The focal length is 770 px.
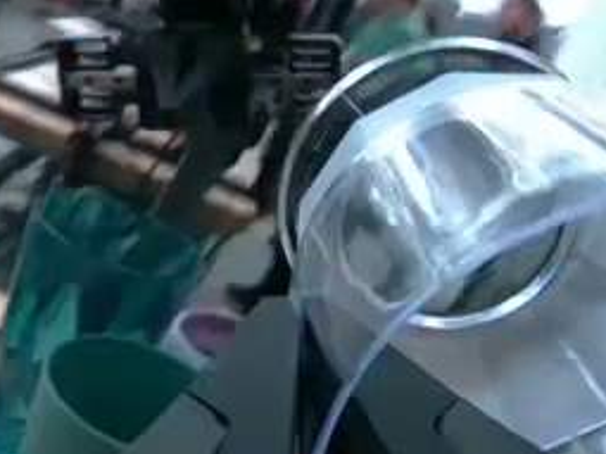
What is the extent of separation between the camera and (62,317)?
0.366 m

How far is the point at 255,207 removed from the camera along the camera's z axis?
172.6cm

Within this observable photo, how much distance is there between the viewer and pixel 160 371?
360 millimetres

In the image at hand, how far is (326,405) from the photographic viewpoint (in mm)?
86

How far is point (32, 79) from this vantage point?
6.415 ft

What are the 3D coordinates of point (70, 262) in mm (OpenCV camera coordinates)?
(-111, 17, 360)

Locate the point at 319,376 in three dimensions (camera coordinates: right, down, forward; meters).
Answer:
(0.002, 0.017, 0.088)

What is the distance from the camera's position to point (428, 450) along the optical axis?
0.066m

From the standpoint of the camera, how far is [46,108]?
5.858 ft

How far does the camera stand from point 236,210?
169.7 centimetres

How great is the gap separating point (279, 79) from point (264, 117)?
0.088ft

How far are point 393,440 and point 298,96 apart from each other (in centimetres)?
44.2

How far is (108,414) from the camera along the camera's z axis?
1.163 feet

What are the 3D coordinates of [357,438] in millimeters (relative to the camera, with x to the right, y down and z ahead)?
(5, 20, 75)
